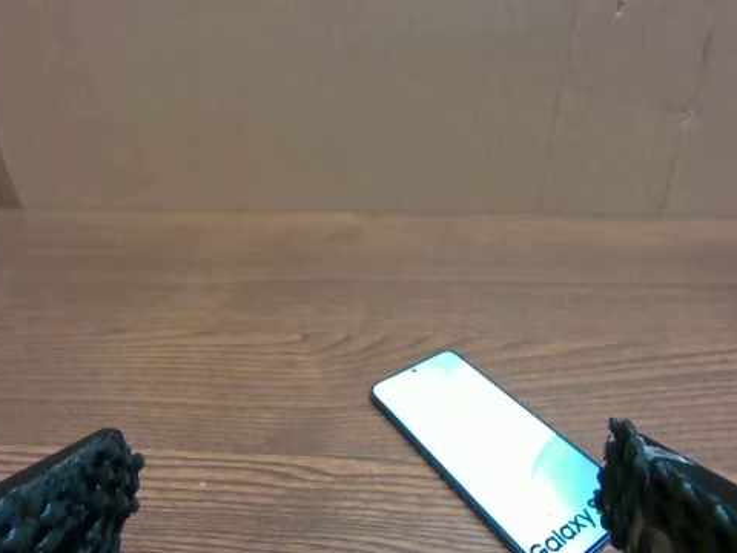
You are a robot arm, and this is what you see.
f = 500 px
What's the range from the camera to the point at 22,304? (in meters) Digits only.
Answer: 0.454
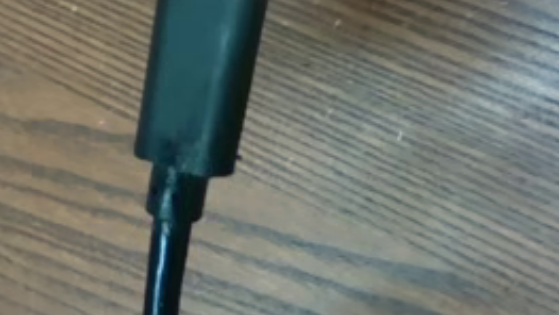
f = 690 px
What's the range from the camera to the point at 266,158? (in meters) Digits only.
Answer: 0.226
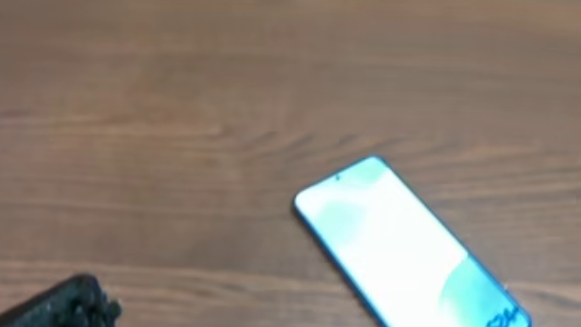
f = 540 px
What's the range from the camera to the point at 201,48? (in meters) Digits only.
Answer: 0.485
